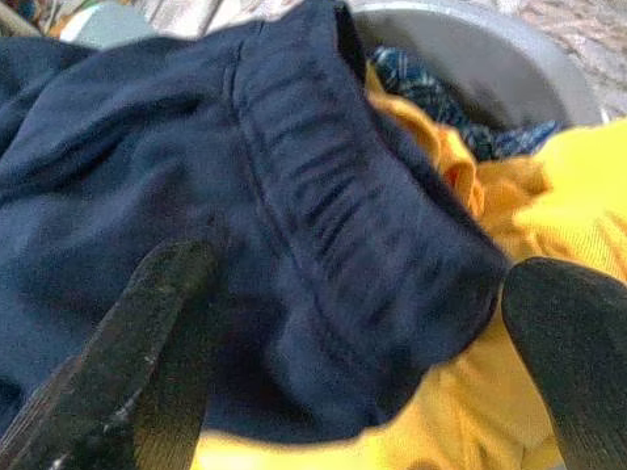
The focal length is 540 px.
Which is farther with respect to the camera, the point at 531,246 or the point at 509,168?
the point at 509,168

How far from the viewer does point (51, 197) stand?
0.550ft

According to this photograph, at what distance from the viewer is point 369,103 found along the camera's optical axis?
0.176 metres

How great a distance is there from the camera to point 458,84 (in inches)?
12.89

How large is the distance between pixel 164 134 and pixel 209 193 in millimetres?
28

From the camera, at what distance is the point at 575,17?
0.980 metres

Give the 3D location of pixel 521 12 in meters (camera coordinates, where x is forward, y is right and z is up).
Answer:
(1.047, 0.417, 0.446)

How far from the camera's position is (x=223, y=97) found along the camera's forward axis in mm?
181

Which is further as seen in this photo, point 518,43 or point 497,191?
point 518,43

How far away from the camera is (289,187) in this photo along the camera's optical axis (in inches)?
6.05

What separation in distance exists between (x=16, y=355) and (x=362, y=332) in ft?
0.288

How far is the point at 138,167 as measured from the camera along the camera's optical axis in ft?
0.548

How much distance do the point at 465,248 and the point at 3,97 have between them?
277 millimetres

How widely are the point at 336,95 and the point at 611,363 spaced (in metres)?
0.123

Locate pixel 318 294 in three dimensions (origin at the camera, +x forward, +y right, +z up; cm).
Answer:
(13.8, 0.1, -1.6)

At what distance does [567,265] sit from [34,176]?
0.517ft

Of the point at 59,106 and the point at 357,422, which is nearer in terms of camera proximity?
the point at 357,422

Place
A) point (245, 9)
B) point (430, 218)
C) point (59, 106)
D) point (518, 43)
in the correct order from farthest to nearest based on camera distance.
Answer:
point (245, 9)
point (518, 43)
point (59, 106)
point (430, 218)

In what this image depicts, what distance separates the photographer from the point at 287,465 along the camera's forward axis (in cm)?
16.2

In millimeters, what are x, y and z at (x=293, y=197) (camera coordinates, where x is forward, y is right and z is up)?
(152, -6, 11)

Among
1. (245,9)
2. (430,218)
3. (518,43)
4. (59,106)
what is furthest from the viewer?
(245,9)

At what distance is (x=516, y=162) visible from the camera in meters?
0.248

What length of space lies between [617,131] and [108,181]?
0.186 metres
